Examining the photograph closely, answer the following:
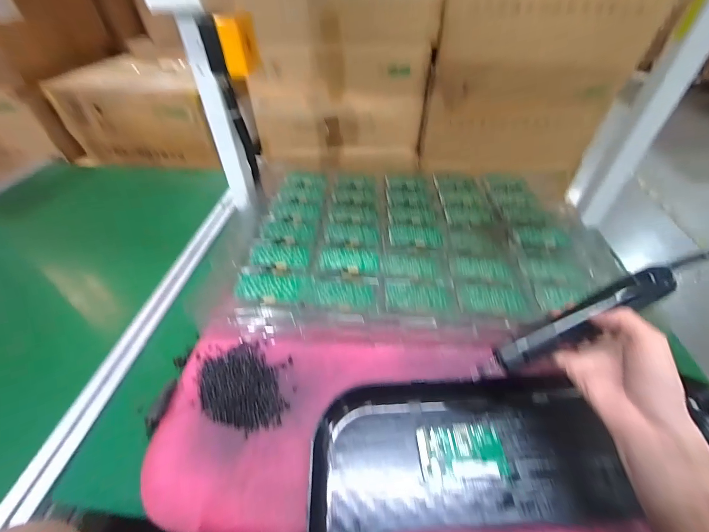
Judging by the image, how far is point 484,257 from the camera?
1.844ft

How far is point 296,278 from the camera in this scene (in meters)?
0.50

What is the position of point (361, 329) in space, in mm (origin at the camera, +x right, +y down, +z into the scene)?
(10, 91, 450)

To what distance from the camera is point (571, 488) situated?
33.6 cm

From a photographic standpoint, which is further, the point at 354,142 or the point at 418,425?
the point at 354,142

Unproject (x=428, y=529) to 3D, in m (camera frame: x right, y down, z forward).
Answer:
(0.073, 0.262, 0.315)

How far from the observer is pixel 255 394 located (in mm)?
415

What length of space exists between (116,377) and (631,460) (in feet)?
2.00

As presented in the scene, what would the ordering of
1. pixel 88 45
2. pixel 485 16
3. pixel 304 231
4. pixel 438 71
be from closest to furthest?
pixel 304 231 < pixel 485 16 < pixel 438 71 < pixel 88 45

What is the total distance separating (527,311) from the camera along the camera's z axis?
1.545ft

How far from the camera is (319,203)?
0.66m

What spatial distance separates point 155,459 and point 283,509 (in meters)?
0.16

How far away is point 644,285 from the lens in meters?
0.33

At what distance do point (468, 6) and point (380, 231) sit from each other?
2.235 ft

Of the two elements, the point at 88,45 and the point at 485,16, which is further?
the point at 88,45

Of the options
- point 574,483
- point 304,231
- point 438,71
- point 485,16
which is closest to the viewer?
point 574,483

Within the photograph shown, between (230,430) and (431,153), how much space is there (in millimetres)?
988

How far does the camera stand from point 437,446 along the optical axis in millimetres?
362

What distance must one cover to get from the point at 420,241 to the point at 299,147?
67.3 centimetres

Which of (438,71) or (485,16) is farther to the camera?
(438,71)

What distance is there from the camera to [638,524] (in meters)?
0.30

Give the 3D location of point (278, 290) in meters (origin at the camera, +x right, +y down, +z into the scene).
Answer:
(-0.115, 0.037, 0.482)

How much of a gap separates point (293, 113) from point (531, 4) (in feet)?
2.25
